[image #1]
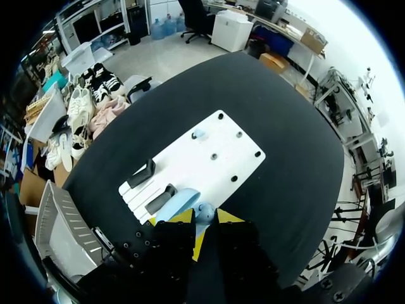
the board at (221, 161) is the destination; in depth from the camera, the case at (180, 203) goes farther
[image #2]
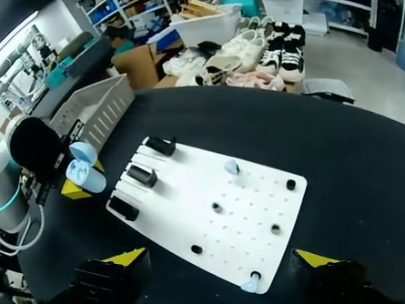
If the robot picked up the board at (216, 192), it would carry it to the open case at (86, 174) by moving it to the left in the frame.
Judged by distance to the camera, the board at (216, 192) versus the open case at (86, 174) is farther.
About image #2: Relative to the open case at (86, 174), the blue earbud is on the right in the image.
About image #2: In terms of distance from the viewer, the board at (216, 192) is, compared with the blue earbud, farther.
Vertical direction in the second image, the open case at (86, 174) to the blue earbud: down.
